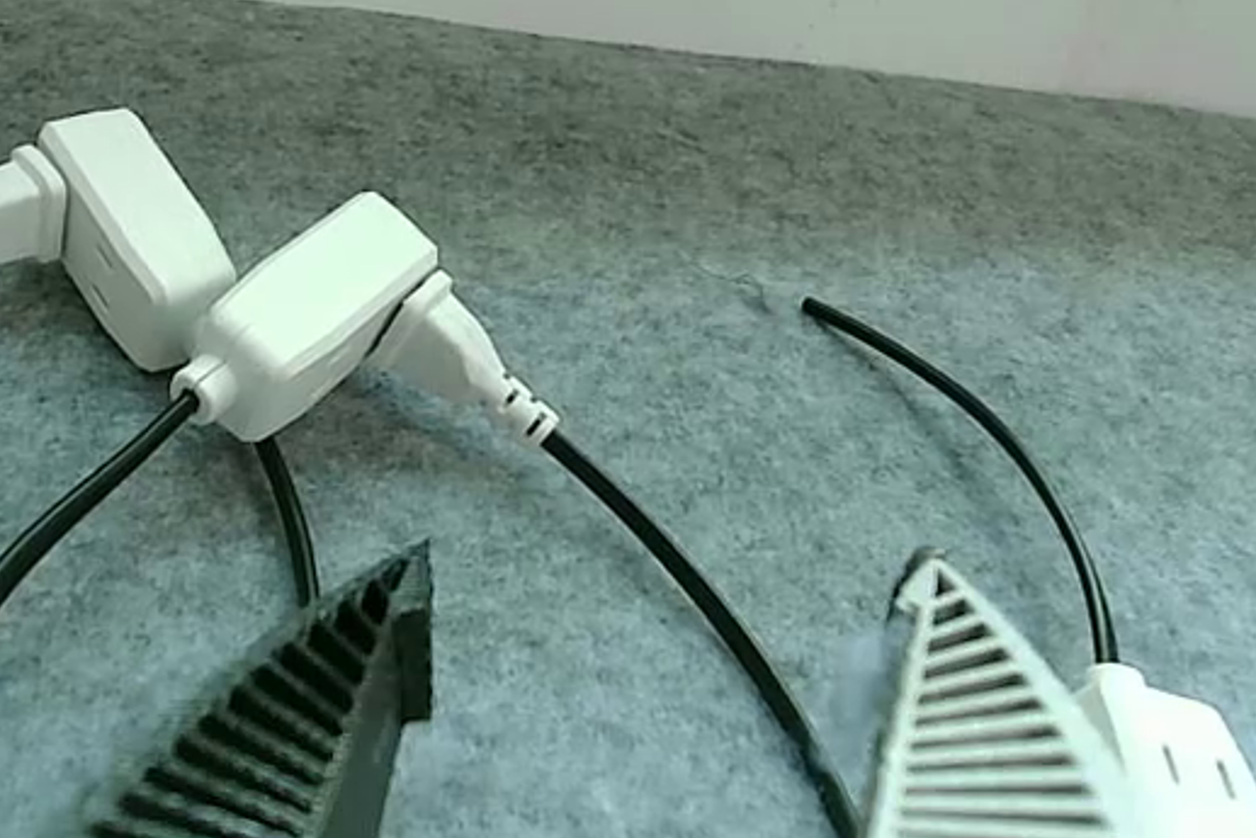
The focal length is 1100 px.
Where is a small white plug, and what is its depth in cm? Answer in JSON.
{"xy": [295, 326], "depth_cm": 18.9}
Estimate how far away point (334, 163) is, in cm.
28.8
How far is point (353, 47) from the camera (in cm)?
33.0
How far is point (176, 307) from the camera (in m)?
0.206
